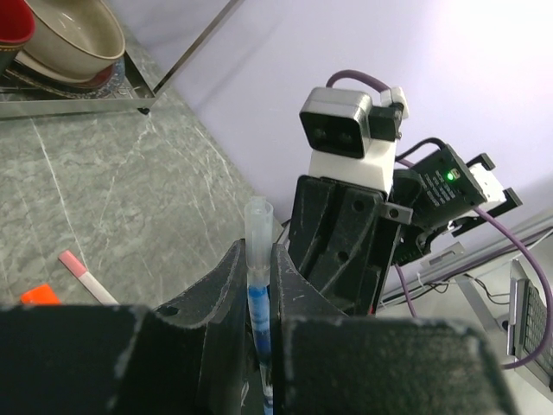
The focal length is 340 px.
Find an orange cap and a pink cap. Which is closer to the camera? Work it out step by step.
Orange cap: at (43, 294), depth ≈ 30.7 cm
Pink cap: at (66, 257), depth ≈ 35.3 cm
Depths: 30.7 < 35.3
Closer to the camera: orange cap
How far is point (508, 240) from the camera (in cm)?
72.1
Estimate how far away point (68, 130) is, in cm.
45.6
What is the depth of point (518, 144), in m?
0.68
